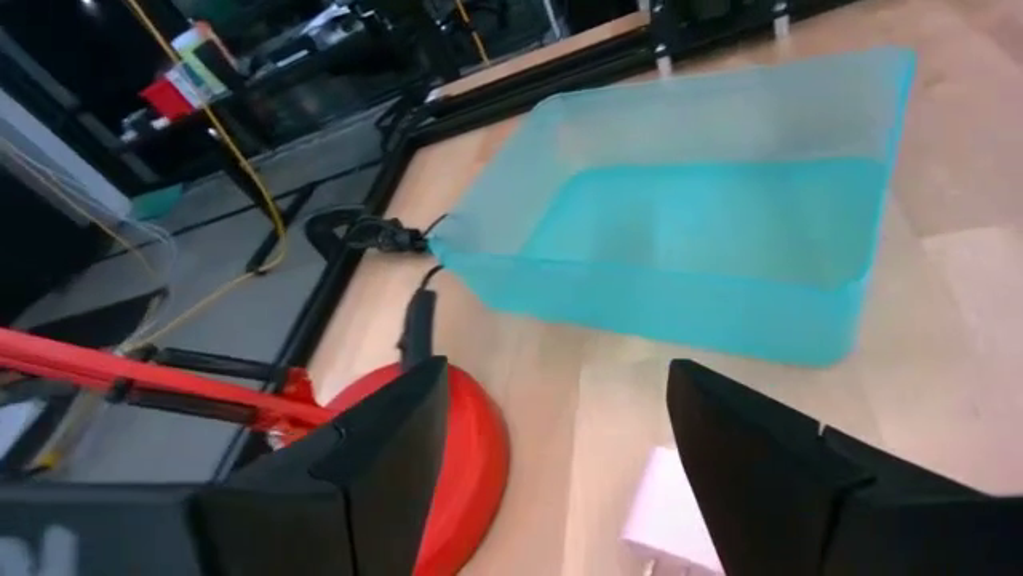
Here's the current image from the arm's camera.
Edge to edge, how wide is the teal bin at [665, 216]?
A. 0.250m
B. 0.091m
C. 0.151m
A
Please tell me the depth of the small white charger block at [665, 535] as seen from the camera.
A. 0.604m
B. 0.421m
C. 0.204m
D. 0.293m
C
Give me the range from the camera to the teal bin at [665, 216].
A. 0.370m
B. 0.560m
A
